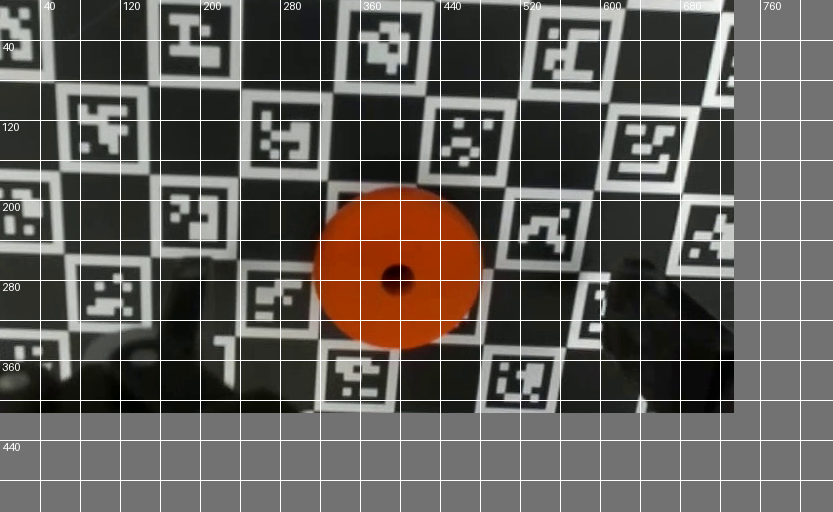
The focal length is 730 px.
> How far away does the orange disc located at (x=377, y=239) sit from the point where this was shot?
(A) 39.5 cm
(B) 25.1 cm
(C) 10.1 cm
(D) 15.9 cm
(D)
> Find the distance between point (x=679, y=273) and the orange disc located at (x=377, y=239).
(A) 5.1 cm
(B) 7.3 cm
(B)
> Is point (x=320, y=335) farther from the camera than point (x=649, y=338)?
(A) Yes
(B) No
(A)
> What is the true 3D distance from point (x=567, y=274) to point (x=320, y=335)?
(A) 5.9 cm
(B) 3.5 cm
(A)
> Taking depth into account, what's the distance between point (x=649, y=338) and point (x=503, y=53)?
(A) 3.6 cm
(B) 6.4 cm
(B)
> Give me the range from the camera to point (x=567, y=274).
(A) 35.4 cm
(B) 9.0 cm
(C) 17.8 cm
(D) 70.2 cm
(C)
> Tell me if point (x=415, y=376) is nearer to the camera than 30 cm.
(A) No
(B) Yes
(B)
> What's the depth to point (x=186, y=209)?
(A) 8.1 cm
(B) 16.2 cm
(B)
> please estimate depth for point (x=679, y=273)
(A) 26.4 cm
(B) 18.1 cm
(B)
